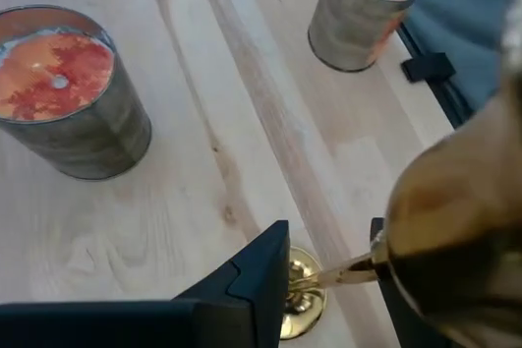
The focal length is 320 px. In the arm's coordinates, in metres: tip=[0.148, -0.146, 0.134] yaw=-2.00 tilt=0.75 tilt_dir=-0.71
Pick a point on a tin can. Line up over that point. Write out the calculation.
Tin can: at (61, 100)
Where the gripper would land: (265, 265)
Error right in the image ≈ -0.127 m
Error up in the image ≈ 0.078 m
Image right, in the arm's axes = (cos(yaw), sin(yaw)) = (cos(-2.00), sin(-2.00)) = (-0.416, -0.909)
Image up, in the arm's axes = (-sin(yaw), cos(yaw)) = (0.909, -0.416)
Move = error right × image right + error up × image up = -0.127 × (-0.416, -0.909) + 0.078 × (0.909, -0.416) = (0.124, 0.083) m
New position = tip + move = (0.148, -0.146) + (0.124, 0.083) = (0.272, -0.063) m
Distance to move = √(0.124² + 0.083²) = 0.149 m
Already lined up (within 0.02 m)? 0.149 ≥ 0.02, so no
